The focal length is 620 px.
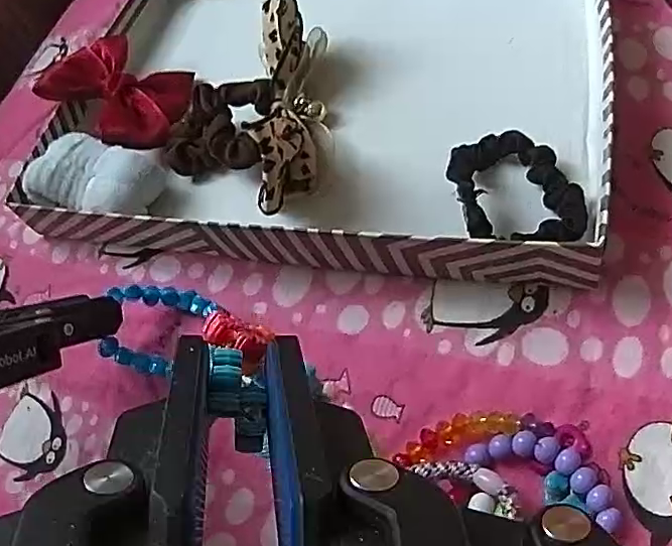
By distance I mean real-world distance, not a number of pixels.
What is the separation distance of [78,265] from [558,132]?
10.80 inches

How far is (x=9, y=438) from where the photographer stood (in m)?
0.293

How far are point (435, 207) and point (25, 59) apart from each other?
56.4 centimetres

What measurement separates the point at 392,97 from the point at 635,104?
131 millimetres

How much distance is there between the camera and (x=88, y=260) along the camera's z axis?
0.344m

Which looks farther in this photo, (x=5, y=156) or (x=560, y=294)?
(x=5, y=156)

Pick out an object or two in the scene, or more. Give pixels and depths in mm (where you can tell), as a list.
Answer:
- tray (319, 245): 264 mm
- multicoloured bead strand (231, 376)

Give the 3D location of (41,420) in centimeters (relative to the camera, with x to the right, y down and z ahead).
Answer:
(-15.0, 8.1, 29.4)

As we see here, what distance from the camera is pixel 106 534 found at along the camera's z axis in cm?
7.2

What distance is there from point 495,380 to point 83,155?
0.252 m

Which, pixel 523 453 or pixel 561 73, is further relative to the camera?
pixel 561 73

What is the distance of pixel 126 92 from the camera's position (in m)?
0.367

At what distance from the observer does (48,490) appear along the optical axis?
73 millimetres

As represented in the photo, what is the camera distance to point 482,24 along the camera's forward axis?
33.3cm

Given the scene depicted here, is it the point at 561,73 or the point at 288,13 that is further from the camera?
the point at 288,13

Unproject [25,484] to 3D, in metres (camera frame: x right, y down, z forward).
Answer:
(-0.152, 0.112, 0.275)

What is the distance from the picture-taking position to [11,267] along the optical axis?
360mm

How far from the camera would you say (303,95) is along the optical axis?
0.333 meters
